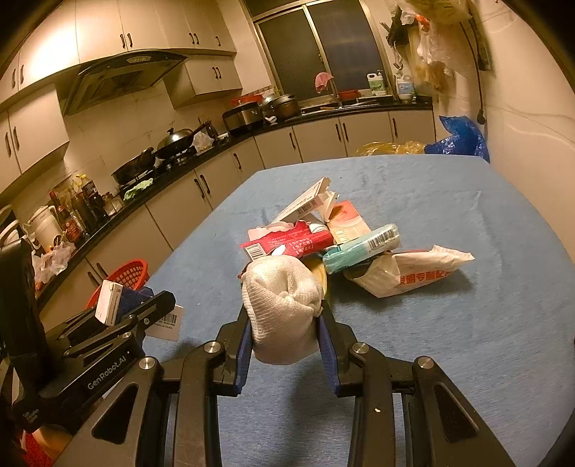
Input: Would you mind estimating how wide the white cloth located at <282, 295> is (centimetres)?
Output: 3.7
Input: Range to the white cloth located at <282, 295> (centimetres)?
Output: 10.3
